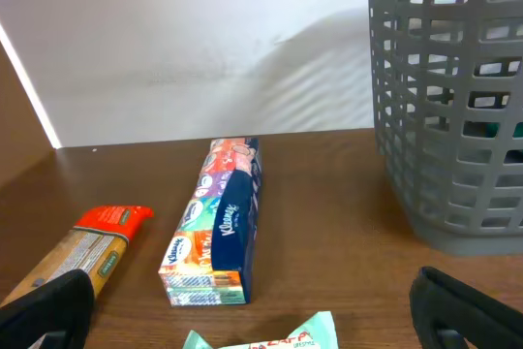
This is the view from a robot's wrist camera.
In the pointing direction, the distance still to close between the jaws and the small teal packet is 78 mm.
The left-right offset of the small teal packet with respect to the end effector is 43 mm right.
